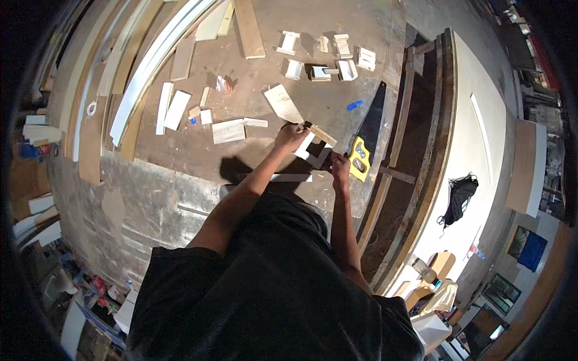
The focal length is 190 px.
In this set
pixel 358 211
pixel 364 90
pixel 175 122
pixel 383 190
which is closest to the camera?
pixel 175 122

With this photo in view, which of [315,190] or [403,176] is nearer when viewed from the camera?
[315,190]

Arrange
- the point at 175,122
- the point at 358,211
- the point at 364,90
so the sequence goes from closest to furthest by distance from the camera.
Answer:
1. the point at 175,122
2. the point at 364,90
3. the point at 358,211

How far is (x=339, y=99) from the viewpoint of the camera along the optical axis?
0.601 meters

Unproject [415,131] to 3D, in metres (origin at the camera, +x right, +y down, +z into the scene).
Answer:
(1.173, -0.466, 1.468)

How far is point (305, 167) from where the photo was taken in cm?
64.2

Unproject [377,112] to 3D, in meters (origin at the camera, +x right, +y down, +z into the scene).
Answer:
(0.320, -0.253, 0.618)

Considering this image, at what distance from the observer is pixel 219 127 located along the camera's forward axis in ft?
1.815

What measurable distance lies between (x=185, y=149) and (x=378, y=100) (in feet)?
2.381

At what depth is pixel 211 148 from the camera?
0.572 m

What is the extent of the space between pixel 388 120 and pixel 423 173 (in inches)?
20.25

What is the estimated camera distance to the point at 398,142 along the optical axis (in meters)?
1.212

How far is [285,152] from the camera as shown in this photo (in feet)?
1.573

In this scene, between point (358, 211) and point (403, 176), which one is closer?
point (358, 211)

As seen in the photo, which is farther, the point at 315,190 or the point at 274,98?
the point at 315,190

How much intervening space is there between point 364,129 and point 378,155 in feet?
0.372

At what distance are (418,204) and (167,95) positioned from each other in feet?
4.275

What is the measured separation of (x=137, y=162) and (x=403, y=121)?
2.000 meters

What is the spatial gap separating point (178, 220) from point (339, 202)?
1.328 metres

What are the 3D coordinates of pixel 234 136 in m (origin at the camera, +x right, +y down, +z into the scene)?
(-0.188, -0.139, 0.566)

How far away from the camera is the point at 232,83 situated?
542mm

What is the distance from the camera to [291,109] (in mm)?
577

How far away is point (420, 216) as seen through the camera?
83.5 cm
